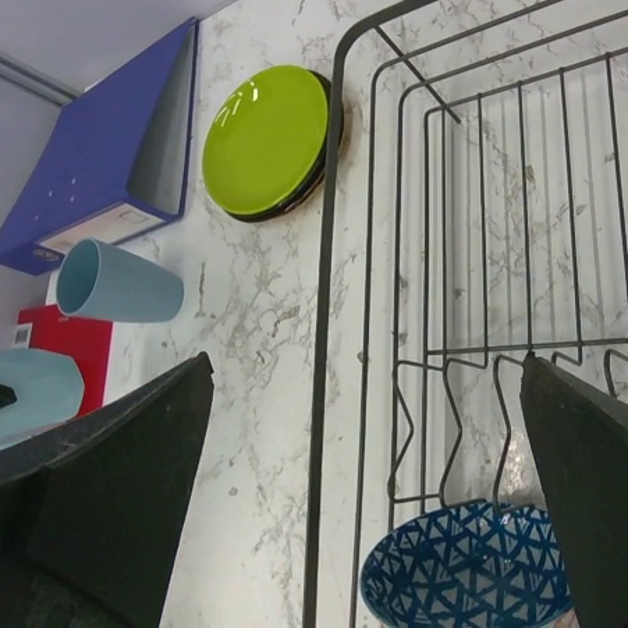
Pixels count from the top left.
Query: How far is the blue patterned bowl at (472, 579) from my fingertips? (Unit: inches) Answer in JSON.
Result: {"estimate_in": 9.2}
